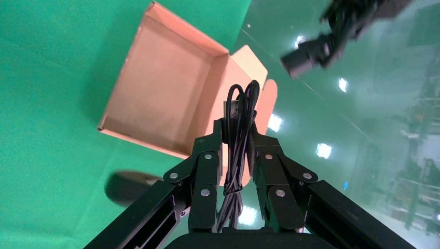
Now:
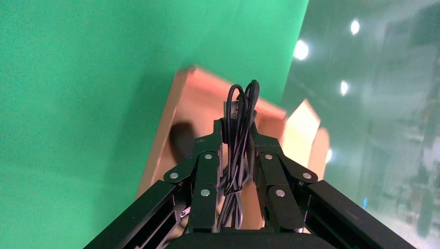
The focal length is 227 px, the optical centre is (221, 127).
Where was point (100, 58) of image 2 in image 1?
out of view
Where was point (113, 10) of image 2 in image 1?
out of view
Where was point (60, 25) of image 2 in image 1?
out of view
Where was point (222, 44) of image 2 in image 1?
out of view
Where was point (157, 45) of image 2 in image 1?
out of view
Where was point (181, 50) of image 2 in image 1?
out of view
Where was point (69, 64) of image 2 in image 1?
out of view
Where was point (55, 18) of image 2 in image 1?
out of view
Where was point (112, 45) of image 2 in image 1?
out of view
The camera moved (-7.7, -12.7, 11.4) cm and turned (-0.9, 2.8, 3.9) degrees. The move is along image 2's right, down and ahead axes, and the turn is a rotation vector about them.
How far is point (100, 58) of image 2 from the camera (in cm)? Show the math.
In image 1: out of view, so can't triangulate
Estimated depth ~ 25.5 cm
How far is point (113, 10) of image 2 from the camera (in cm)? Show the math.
In image 1: out of view, so can't triangulate
Estimated depth ~ 26.2 cm
